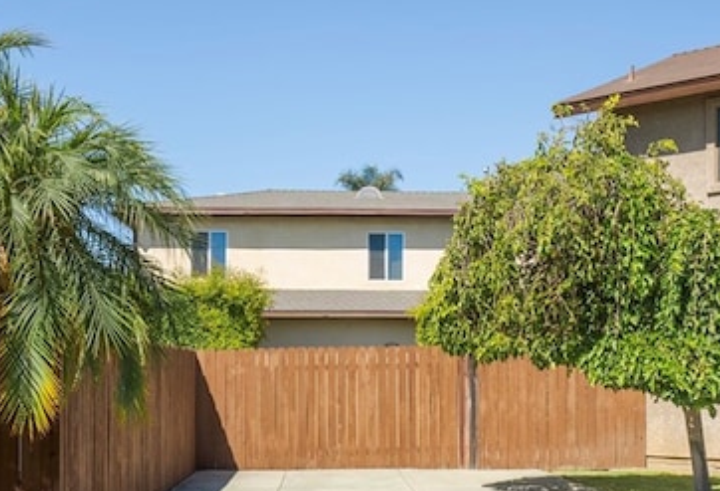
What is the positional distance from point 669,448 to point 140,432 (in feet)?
33.7

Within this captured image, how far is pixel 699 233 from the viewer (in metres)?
12.0

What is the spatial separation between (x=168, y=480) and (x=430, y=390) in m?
5.63

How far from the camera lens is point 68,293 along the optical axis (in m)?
6.95

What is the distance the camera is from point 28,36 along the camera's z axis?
807cm

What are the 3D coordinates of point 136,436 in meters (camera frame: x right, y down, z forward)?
(-2.82, 2.41, 12.44)

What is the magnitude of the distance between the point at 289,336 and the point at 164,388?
12564mm

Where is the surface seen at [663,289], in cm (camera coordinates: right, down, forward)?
(364, 53, 1199)

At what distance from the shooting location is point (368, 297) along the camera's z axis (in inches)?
1097

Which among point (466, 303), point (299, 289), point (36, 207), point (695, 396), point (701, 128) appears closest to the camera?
point (36, 207)

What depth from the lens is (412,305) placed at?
27727mm

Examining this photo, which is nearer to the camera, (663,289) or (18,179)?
(18,179)

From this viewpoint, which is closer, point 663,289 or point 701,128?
point 663,289

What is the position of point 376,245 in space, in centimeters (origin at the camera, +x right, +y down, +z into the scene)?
(49, 1, 2876)

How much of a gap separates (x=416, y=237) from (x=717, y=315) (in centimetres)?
1750

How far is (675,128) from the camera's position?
60.6 ft

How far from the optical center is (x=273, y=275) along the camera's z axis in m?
28.2

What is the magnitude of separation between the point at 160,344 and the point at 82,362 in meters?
1.01

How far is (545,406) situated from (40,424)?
13.1 meters

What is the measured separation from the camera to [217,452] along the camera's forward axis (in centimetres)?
1870

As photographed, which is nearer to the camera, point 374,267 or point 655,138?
point 655,138

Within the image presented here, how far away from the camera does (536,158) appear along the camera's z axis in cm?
1337

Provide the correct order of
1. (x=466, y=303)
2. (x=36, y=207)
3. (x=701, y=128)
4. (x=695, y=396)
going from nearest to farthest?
(x=36, y=207) < (x=695, y=396) < (x=466, y=303) < (x=701, y=128)
